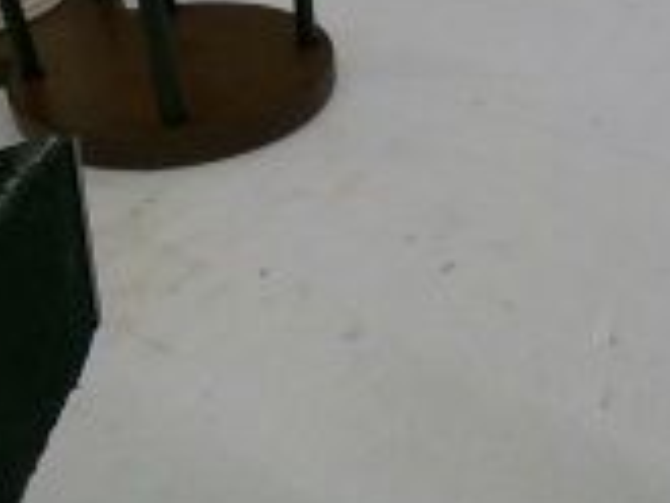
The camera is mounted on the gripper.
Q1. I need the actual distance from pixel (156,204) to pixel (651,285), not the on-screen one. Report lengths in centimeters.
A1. Approx. 12.9 centimeters.

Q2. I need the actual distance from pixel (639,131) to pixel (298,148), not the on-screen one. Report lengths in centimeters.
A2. Approx. 10.2 centimeters.

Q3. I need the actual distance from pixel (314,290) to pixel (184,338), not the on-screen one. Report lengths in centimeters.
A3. Approx. 3.2 centimeters.

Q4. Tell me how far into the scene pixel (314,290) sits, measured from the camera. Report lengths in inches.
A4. Approx. 8.2 inches.

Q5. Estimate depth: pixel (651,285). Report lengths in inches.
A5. Approx. 8.0 inches.

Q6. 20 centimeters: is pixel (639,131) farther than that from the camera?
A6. Yes.

